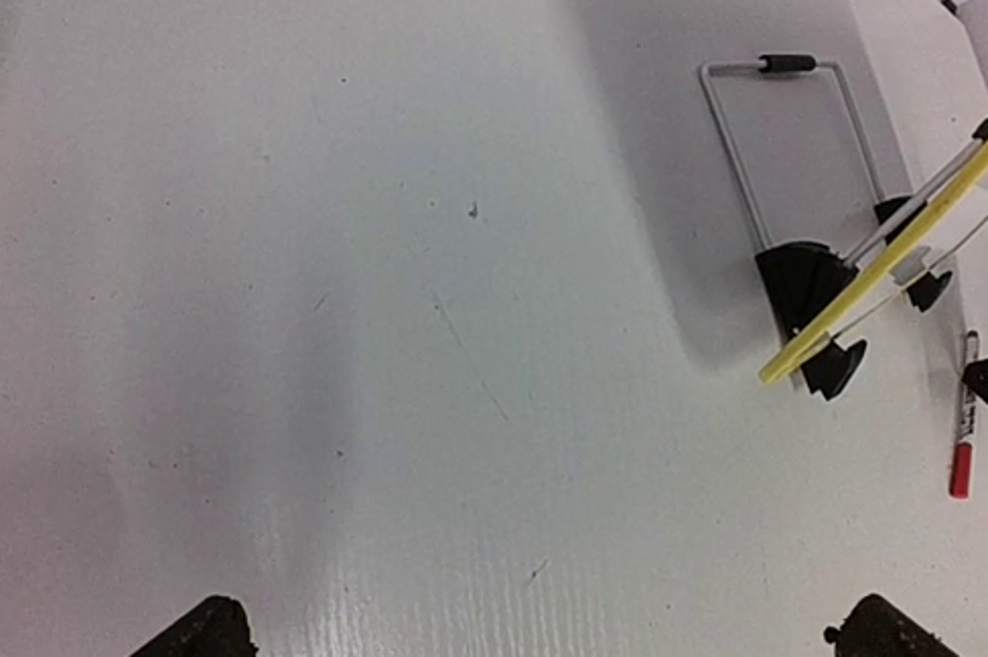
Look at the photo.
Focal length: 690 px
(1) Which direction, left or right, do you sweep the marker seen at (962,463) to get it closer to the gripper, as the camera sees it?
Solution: Left
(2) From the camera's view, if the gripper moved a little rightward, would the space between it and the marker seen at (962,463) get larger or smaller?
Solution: Smaller
